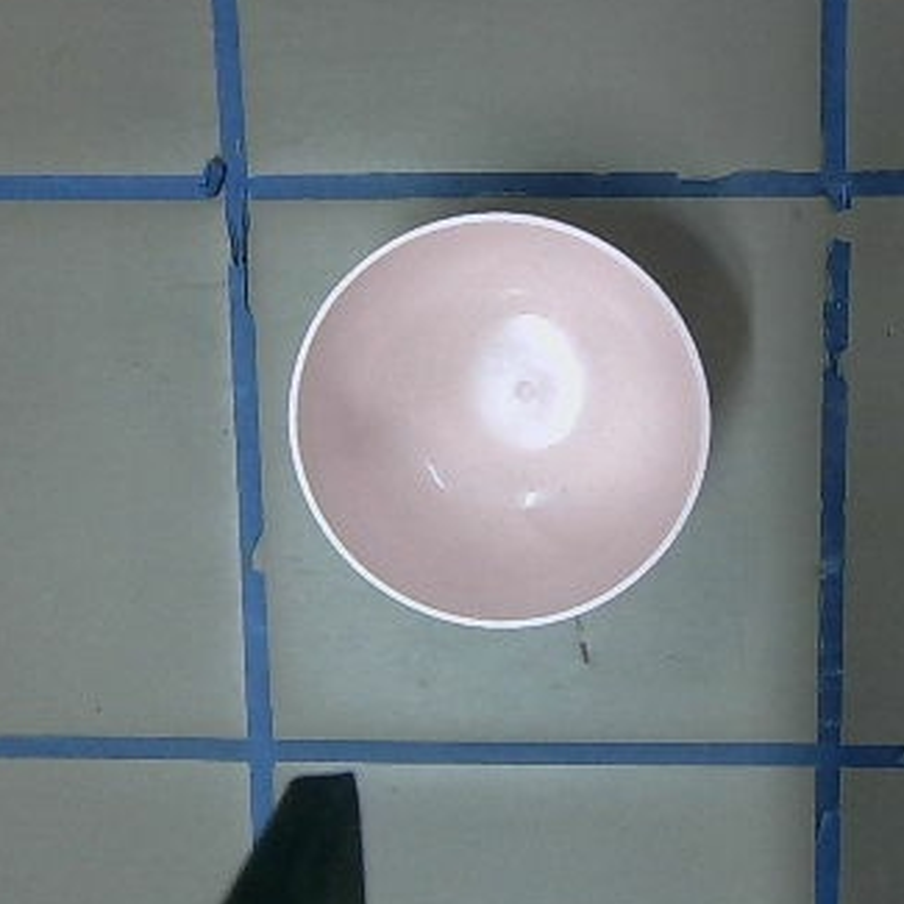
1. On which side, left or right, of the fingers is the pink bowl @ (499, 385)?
left
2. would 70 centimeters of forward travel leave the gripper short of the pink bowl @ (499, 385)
No.
